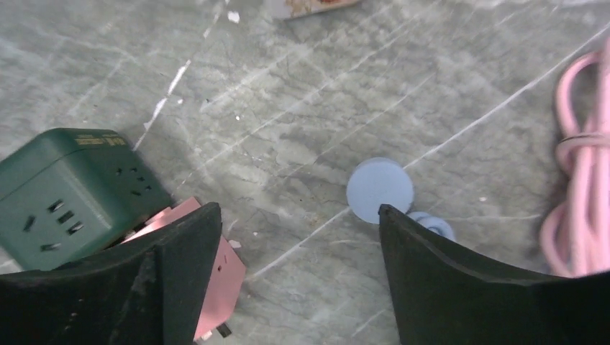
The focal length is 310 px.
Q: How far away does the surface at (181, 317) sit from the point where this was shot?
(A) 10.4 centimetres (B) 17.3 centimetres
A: (A) 10.4 centimetres
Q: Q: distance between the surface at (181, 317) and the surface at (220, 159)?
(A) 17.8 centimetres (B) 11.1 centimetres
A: (B) 11.1 centimetres
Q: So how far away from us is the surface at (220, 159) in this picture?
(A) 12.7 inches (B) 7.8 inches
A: (B) 7.8 inches
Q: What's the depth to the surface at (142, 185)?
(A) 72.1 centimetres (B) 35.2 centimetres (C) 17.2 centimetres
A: (C) 17.2 centimetres
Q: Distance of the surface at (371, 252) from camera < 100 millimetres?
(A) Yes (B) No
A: (B) No
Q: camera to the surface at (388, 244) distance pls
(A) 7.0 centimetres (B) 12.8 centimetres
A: (B) 12.8 centimetres
